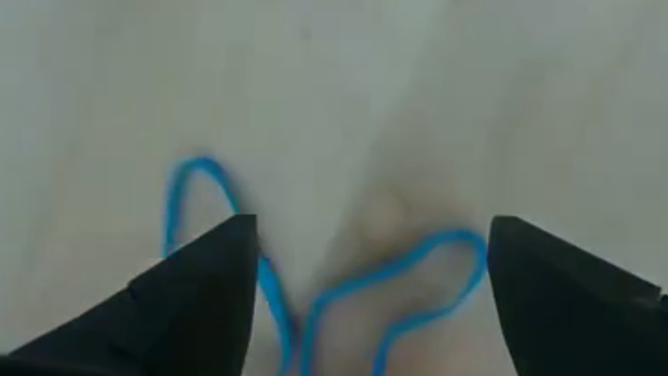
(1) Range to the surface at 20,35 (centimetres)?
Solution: 19.0 centimetres
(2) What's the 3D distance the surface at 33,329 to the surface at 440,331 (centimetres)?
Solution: 14.4 centimetres
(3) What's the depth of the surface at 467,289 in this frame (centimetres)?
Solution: 17.1 centimetres
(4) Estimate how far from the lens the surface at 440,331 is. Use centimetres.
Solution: 17.6 centimetres
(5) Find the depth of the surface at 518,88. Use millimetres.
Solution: 157 millimetres
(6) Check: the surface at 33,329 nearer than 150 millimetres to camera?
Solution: No
